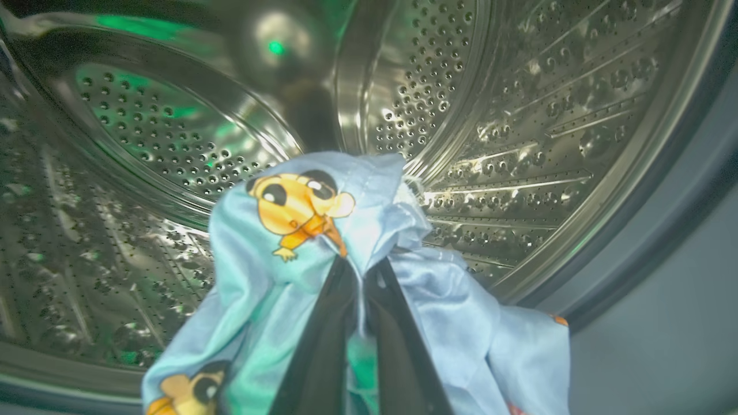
Q1. Can you tell if the spot at pixel 624,329 is closer to the camera than the drum at 518,116? True or false?
A1. True.

Q2. Now determine: the smooth grey-blue gasket at 669,230 or the spot at pixel 432,49, which is farther from the camera?
A2. spot at pixel 432,49

Q3. Is the spot at pixel 601,210 less than 20 cm from the camera? True or false?
A3. True.

Q4. 20 cm: is the spot at pixel 585,221 farther than that from the camera? True or false?
A4. False.

Q5. How much distance separates the camera from the spot at pixel 540,37? (Unit: centimetres)
A5. 27.8

Q6. Let me know the depth of the spot at pixel 411,148. (Unit: centimetres)
A6. 39.7

